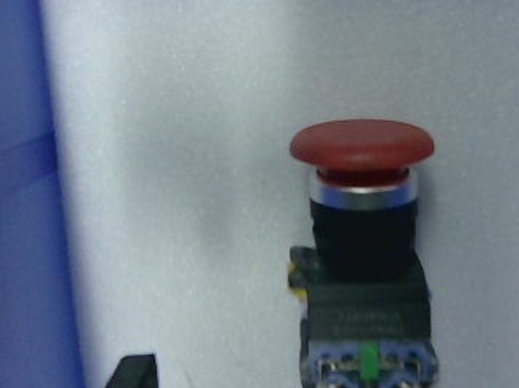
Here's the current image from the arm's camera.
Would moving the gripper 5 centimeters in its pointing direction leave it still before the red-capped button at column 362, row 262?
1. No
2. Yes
1
